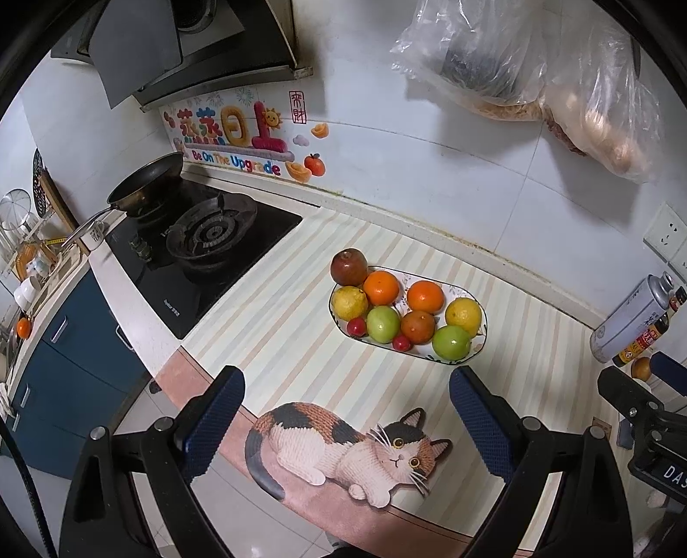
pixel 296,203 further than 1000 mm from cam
no

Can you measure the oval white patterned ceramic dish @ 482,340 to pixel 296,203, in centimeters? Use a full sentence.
The actual distance between the oval white patterned ceramic dish @ 482,340 and pixel 296,203 is close to 55.4 cm.

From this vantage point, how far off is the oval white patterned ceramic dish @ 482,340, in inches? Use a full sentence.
The camera is separated from the oval white patterned ceramic dish @ 482,340 by 15.4 in.

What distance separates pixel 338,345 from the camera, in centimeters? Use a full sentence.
Pixel 338,345 has a depth from the camera of 43.3 cm.

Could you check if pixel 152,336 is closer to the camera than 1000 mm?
yes

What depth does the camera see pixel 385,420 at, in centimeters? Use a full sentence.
The depth of pixel 385,420 is 34.9 cm.

